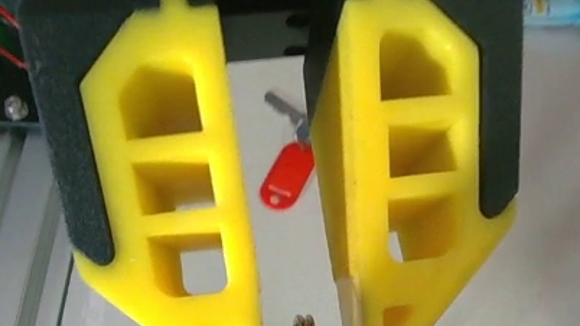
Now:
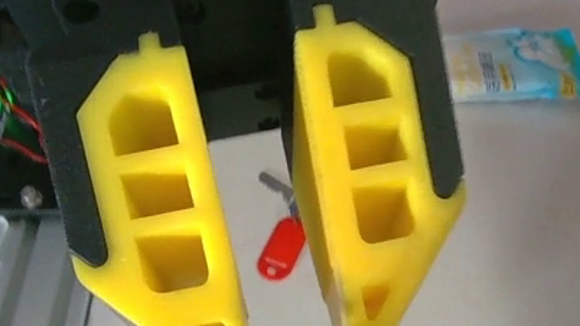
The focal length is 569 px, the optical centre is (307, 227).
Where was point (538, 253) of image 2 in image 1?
[561, 193]
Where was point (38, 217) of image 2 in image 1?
[23, 129]
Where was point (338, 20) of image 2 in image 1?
moved
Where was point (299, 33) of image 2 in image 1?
moved
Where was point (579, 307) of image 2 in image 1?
out of view
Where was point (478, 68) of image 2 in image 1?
out of view
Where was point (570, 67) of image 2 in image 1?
out of view
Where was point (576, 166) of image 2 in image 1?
out of view
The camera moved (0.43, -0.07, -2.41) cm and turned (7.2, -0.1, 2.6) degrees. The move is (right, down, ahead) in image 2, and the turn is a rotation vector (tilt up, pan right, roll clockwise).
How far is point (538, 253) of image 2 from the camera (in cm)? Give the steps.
Match in image 1: (561, 193)
Lens distortion: small
Corrected for the turn = (561, 193) rotated by (-7.2, 0.1, -2.6) degrees = (562, 253)
Disparity in x = 562 − 538 = 24 px
Pixels from centre = 562 − 307 = 255 px
Depth = (focal length × move right − pixels from centre × move ahead) ÷ disparity = (569 × 0.43 − 255 × (-2.41)) ÷ 24 = (244.67 − (-614.55)) ÷ 24 = 859.22 ÷ 24 = 35.8 cm
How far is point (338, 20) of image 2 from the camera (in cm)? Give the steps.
Match in image 1: it moved, so can't triangulate
Estimated depth ≈ 10.1 cm
